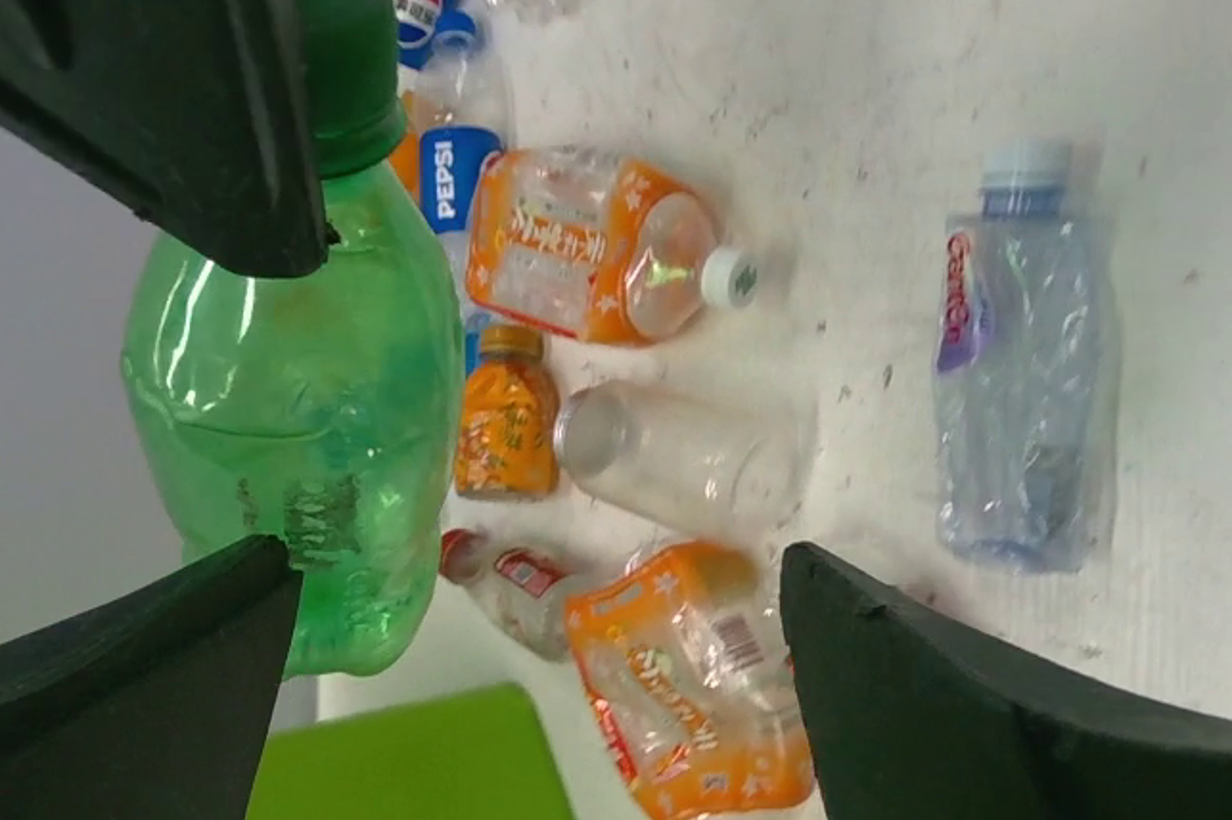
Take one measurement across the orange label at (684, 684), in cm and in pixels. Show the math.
True size: about 13.4 cm
Opposite edges: (640, 565), (732, 811)
Size in pixels = sqrt((732 - 640)^2 + (811 - 565)^2) = 263 px
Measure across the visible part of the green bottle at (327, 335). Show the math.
True size: about 5.2 cm
Opposite edges: (127, 335), (460, 335)
Size in pixels = 460 - 127 = 333 px
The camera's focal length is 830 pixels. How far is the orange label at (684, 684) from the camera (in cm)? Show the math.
Depth = focal length * true size / size in pixels = 830 * 13.4 / 263 = 42.3 cm
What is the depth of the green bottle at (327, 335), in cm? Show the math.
Depth = focal length * true size / size in pixels = 830 * 5.2 / 333 = 13.0 cm
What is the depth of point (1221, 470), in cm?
31.9
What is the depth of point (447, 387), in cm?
14.3
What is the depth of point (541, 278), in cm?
48.3
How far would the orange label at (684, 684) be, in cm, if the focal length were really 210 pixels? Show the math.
Depth = focal length * true size / size in pixels = 210 * 13.4 / 263 = 10.7 cm
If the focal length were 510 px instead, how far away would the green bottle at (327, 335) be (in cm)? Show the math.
Depth = focal length * true size / size in pixels = 510 * 5.2 / 333 = 8.0 cm
